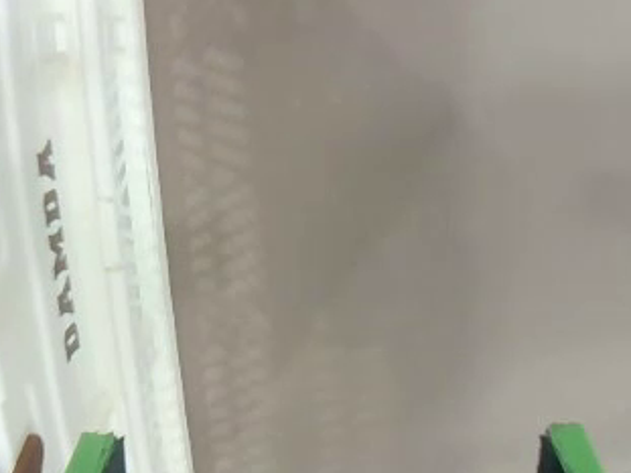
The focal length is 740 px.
Prompt: So how far away from us is pixel <319, 244> in this picture?
1: 0.363 meters
2: 0.198 meters
Response: 1

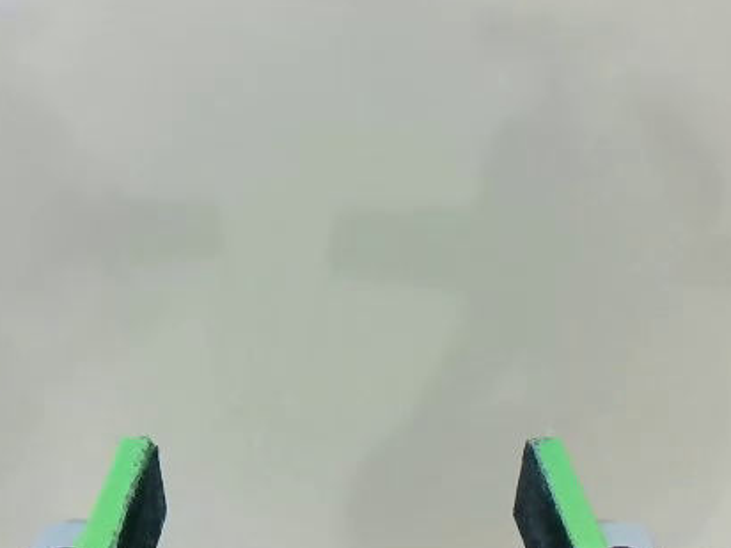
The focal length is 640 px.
Prompt: So how far away from us is pixel <616, 109> in this picture?
1: 0.199 meters
2: 1.043 meters
3: 0.345 meters
4: 0.600 meters
Response: 3

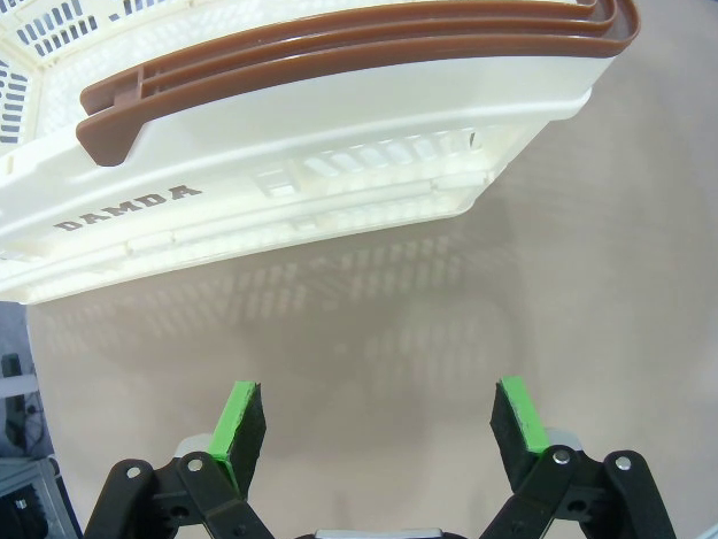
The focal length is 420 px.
Prompt: So how far away from us is pixel <460, 347> in this picture?
1: 0.131 meters
2: 0.275 meters
3: 0.063 meters
Response: 2

